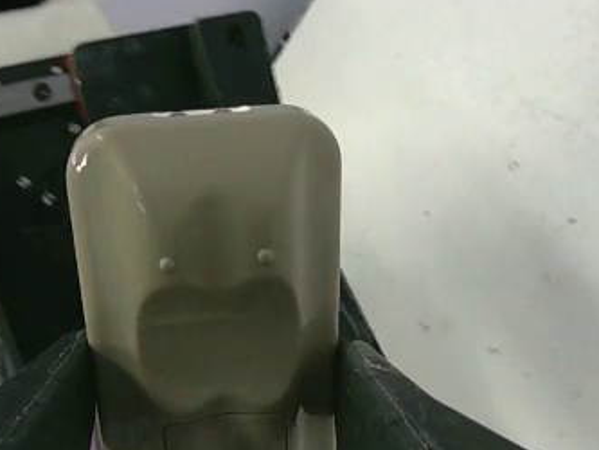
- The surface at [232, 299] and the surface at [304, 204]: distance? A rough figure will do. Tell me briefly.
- Around 0.02 m, point to point.
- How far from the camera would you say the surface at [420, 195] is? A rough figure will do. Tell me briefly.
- 0.47 m from the camera.
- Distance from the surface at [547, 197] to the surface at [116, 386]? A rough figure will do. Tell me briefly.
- Just about 0.31 m.
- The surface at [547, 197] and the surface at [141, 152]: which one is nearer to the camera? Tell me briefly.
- Should be the surface at [141, 152].
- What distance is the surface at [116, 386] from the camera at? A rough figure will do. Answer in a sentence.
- That's 0.13 m.
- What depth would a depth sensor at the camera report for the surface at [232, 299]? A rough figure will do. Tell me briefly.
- 0.13 m.
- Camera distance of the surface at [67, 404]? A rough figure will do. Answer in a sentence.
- It's roughly 0.12 m from the lens.
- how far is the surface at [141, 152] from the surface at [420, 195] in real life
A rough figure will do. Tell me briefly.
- Somewhere around 0.36 m.
